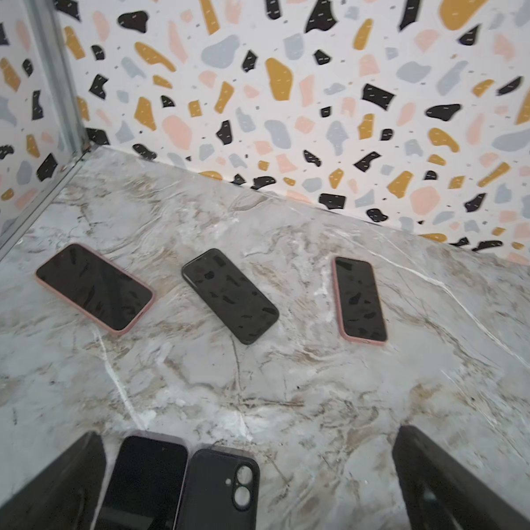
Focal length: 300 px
With 12 o'clock as straight ahead, which is closer to the direction of the glossy black phone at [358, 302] for a viewer in front of the camera looking back at it: 9 o'clock or 3 o'clock? Answer: 9 o'clock
If the gripper visits the glossy black phone and then comes home, is the homeward part of the trip rightward as seen from the wrist camera? Answer: no
